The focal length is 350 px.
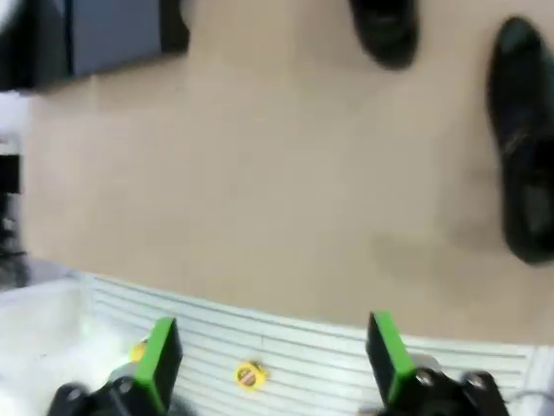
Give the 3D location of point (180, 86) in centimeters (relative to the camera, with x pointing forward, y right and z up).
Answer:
(50.4, -14.6, 18.5)

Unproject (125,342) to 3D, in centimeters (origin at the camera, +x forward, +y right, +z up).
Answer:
(74.7, -35.9, -31.9)

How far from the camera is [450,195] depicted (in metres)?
0.369

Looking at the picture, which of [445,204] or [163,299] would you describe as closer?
[445,204]

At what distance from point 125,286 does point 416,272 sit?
63.8 cm

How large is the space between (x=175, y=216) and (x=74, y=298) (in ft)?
5.408

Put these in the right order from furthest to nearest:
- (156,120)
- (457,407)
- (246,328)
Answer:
(246,328) → (156,120) → (457,407)

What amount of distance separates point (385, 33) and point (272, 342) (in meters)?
0.529

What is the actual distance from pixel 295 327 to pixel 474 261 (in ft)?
1.107

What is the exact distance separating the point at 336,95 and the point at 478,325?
0.327 metres

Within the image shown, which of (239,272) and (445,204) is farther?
(239,272)

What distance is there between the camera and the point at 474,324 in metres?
0.361

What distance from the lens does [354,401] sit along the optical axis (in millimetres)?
556

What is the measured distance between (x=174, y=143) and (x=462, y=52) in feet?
1.360

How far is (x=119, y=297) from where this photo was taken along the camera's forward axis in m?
0.765

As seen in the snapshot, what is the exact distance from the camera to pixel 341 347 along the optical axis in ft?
1.846

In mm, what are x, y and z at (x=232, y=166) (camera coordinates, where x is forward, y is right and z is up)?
(473, -60, 56)

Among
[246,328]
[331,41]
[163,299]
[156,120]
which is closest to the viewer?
[331,41]

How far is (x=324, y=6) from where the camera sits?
0.413 m

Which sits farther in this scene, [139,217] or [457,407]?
[139,217]

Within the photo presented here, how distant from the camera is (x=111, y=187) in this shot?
0.568m

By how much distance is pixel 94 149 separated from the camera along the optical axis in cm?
58.3

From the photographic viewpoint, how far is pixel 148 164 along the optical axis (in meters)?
0.533
